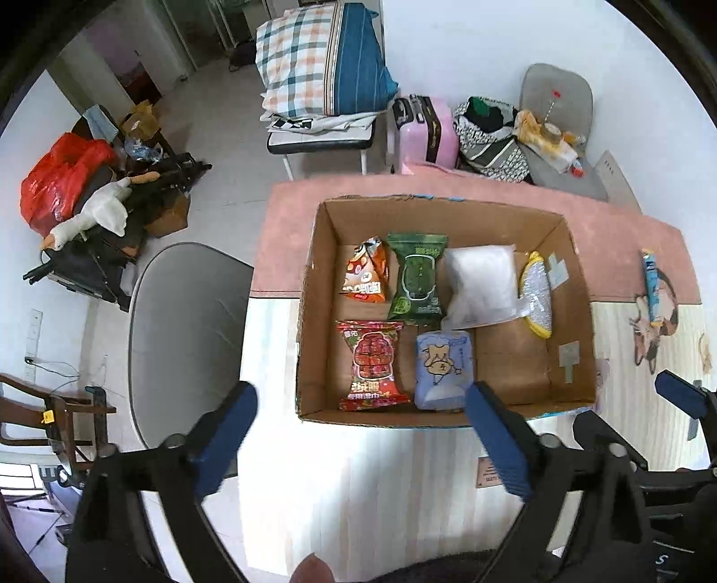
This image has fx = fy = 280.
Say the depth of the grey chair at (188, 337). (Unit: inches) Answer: Relative to the camera, the grey chair at (188, 337) sits at a depth of 13.3 inches.
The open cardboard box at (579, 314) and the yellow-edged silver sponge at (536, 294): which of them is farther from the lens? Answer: Comparing the yellow-edged silver sponge at (536, 294) and the open cardboard box at (579, 314), the more distant object is the yellow-edged silver sponge.
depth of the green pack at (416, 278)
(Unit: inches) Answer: The range from the camera to the green pack at (416, 278) is 13.1 inches.
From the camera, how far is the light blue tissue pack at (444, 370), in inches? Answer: The camera sees the light blue tissue pack at (444, 370) at a depth of 12.1 inches.
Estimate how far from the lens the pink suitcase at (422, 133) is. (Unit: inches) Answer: The camera sees the pink suitcase at (422, 133) at a depth of 31.6 inches.
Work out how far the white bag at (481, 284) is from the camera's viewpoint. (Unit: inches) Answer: The camera depth at the white bag at (481, 284) is 12.2 inches.
